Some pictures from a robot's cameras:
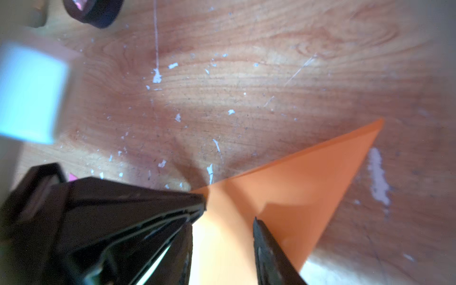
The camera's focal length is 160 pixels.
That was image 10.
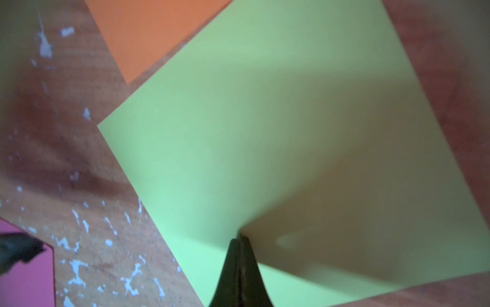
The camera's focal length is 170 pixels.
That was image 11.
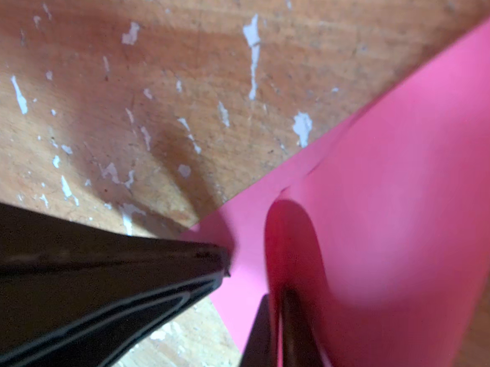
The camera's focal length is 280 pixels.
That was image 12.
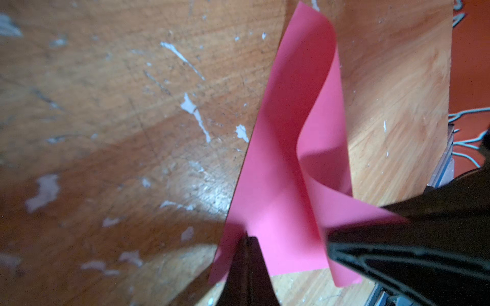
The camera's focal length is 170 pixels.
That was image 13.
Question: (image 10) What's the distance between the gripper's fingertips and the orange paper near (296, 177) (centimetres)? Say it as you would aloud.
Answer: Five centimetres

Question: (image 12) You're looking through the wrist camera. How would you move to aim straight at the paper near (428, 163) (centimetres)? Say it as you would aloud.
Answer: Three centimetres to the right, then six centimetres up

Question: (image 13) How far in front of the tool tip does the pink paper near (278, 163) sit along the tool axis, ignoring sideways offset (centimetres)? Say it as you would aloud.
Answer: Three centimetres

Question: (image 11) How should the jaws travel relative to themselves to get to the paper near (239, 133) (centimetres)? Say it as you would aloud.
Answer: Zero centimetres to the left, then six centimetres up, then two centimetres forward

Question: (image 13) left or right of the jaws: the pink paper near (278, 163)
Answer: Right

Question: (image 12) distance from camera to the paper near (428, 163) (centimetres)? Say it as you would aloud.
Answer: Seven centimetres

